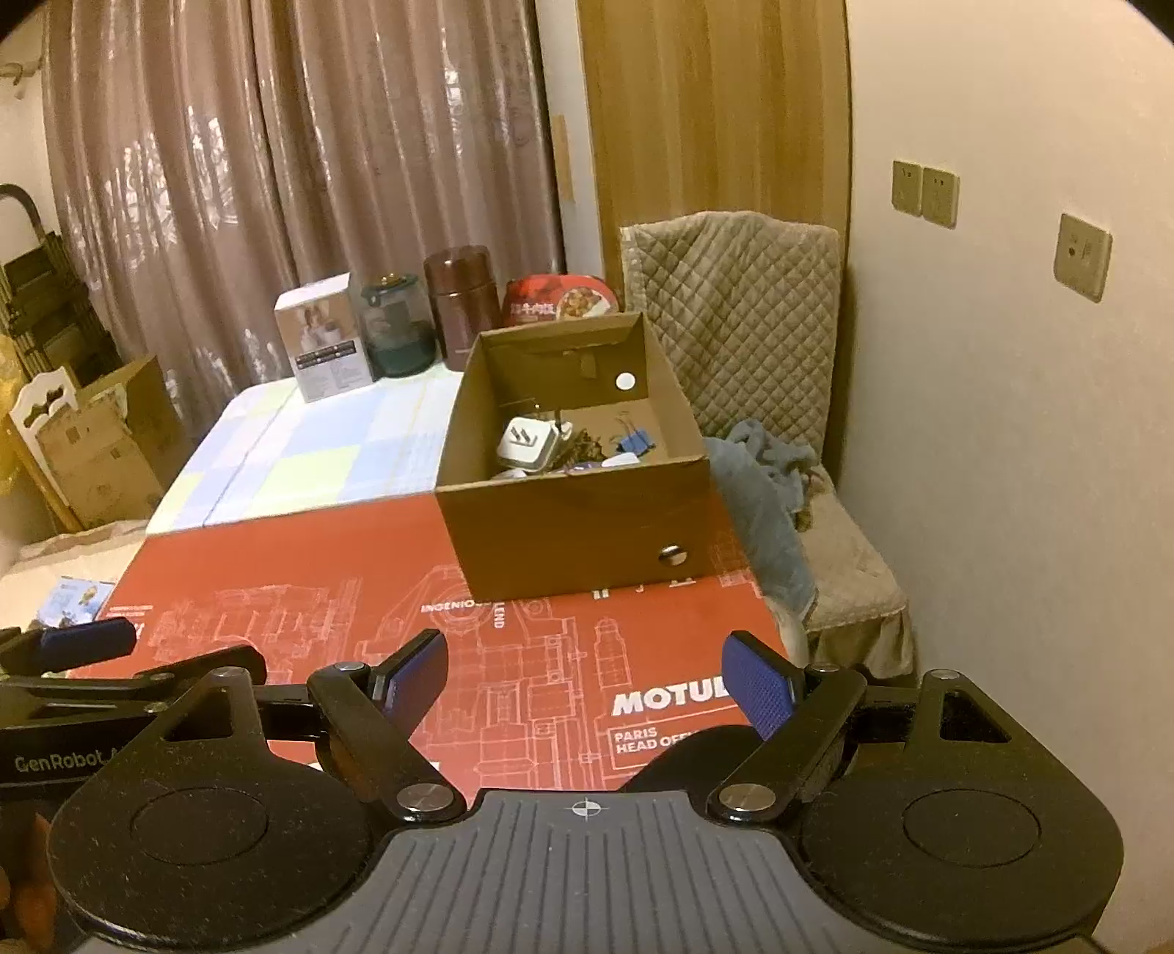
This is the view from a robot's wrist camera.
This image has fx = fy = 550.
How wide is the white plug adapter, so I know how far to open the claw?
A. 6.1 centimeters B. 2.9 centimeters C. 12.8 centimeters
A
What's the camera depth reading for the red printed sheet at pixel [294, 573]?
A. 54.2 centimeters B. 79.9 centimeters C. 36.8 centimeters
A
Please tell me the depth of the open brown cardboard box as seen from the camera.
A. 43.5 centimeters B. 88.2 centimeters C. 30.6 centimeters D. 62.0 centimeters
A
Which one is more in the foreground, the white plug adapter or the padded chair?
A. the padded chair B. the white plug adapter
B
